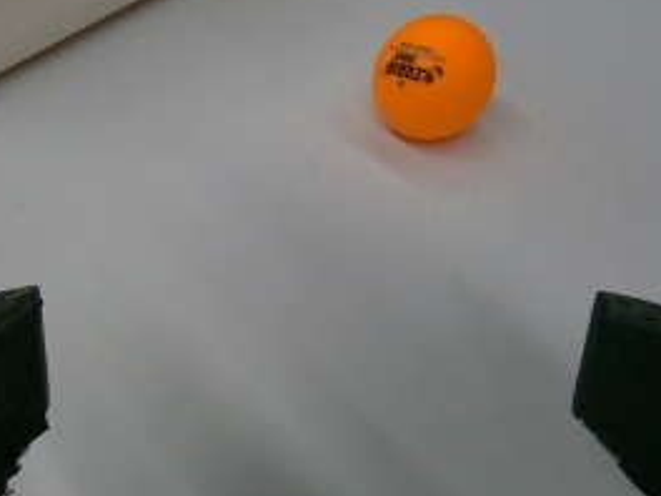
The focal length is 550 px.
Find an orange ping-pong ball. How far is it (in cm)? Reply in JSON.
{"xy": [434, 68], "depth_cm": 16.7}
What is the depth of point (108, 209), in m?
0.191
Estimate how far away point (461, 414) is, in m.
0.139
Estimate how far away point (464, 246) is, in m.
0.169
